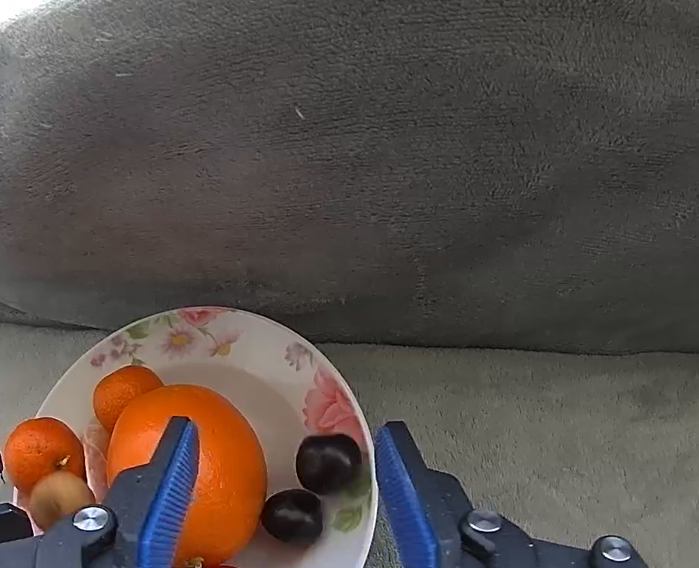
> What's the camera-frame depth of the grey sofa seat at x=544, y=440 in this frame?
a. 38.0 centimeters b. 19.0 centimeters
b
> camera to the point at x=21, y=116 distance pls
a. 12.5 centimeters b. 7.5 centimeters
a
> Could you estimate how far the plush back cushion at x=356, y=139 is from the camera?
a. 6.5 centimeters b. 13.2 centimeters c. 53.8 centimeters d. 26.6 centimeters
b
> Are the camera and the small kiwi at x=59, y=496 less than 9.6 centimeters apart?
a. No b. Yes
a
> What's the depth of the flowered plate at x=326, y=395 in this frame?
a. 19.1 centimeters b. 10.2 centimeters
a
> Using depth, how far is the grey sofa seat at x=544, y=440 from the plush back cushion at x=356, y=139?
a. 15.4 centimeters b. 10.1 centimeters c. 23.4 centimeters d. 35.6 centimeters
a
